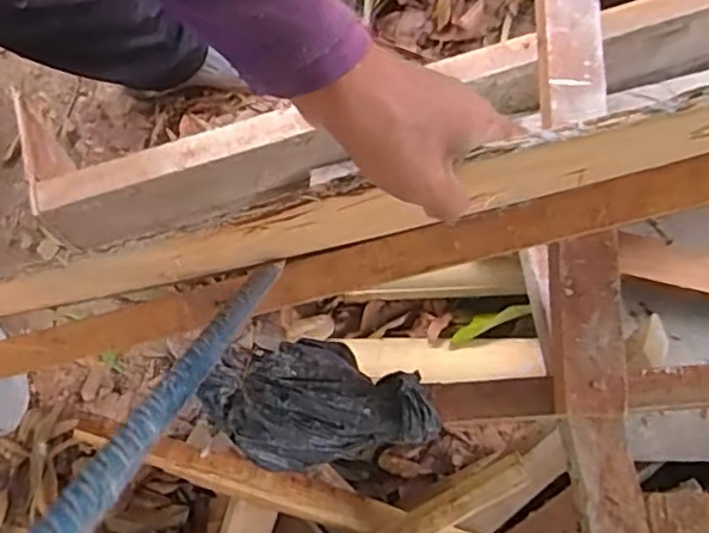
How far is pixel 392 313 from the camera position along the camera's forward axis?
0.934 m

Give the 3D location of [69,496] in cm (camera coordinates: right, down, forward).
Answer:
(-12.8, 10.3, 30.3)

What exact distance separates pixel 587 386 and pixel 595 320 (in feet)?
0.190

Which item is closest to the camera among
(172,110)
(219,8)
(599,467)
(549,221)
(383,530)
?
(219,8)

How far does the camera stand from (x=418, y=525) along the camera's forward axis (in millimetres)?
760

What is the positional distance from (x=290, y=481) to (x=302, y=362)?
222mm

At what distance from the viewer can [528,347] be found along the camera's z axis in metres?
0.897

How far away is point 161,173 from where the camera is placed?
81.5 centimetres

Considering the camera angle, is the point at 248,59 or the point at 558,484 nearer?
the point at 248,59

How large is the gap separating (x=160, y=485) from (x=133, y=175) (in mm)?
430

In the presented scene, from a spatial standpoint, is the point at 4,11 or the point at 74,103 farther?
the point at 74,103

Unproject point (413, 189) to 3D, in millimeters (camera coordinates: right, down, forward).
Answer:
(30, -39, 340)

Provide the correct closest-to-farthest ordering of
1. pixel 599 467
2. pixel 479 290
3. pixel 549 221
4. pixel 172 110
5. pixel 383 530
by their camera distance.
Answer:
pixel 549 221, pixel 599 467, pixel 383 530, pixel 479 290, pixel 172 110

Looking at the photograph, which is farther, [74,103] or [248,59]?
[74,103]

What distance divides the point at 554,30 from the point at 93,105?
2.222 feet

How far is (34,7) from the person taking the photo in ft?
2.342

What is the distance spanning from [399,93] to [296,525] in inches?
27.17

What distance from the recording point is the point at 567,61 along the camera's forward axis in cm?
65.9

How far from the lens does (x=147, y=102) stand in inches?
39.38

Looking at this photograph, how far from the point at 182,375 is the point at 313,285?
0.226 meters

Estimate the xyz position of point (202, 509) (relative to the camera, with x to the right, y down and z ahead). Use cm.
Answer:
(-20.7, 33.1, 91.8)

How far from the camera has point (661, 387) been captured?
619 mm

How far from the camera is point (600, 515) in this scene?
2.105ft
